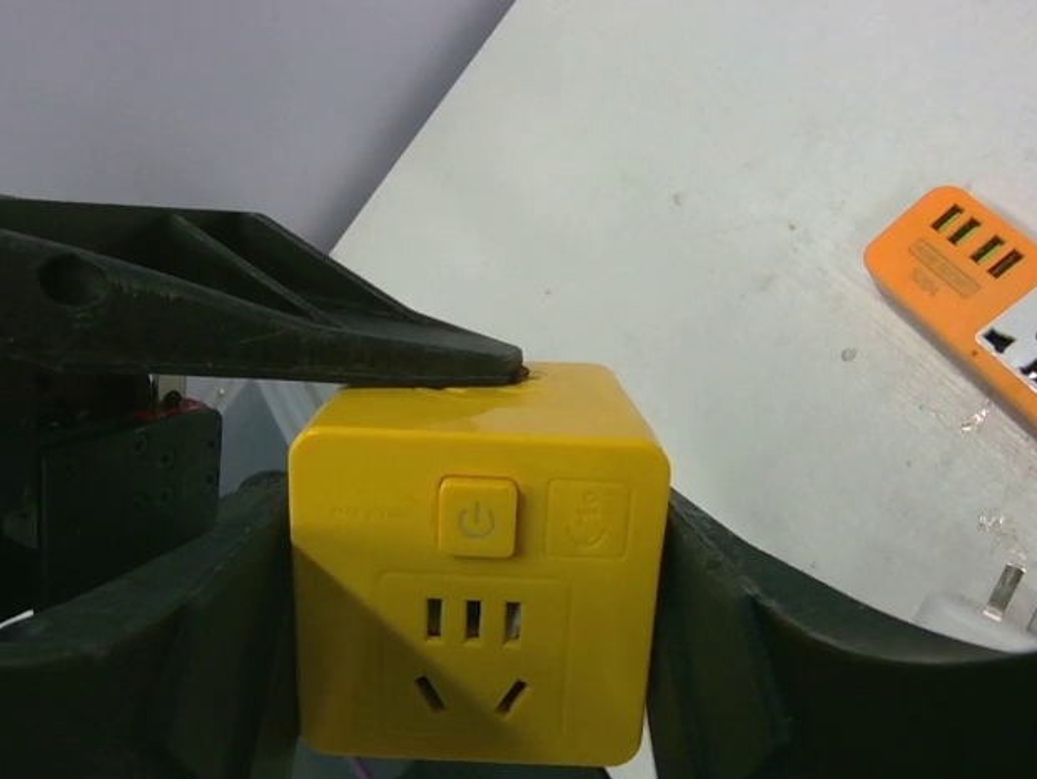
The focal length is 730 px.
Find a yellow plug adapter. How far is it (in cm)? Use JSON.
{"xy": [476, 497], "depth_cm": 10.8}
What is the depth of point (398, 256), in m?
0.56
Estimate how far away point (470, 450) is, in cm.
10.9
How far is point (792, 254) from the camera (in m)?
0.38
